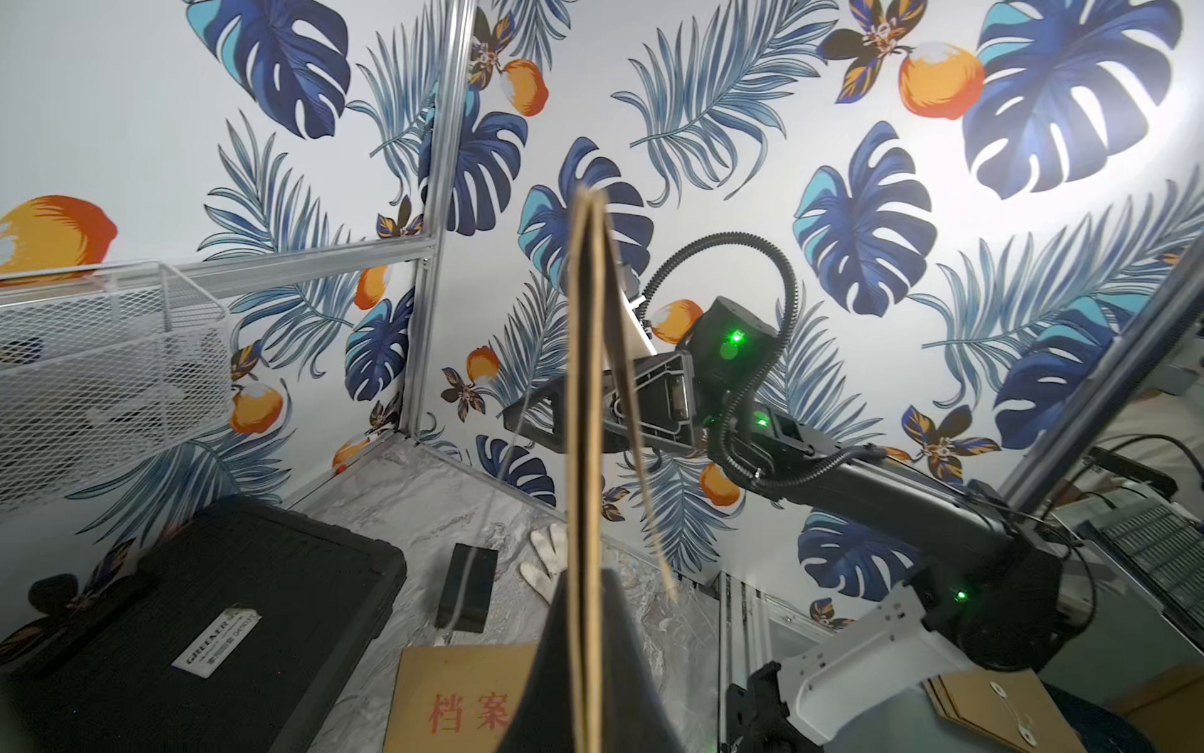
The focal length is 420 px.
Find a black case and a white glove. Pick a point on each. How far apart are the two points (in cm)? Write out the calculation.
Black case: pixel (102, 694), depth ≈ 38.8 cm
White glove: pixel (554, 550), depth ≈ 76.6 cm
Offset across the image ≈ 38.2 cm
Depth offset = 76.6 - 38.8 = 37.8 cm
Total distance = sqrt(offset across the image^2 + depth offset^2) = sqrt(38.2^2 + 37.8^2) = 53.7 cm
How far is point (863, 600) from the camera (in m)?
0.76
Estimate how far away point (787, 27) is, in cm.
55.7
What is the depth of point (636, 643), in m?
0.07
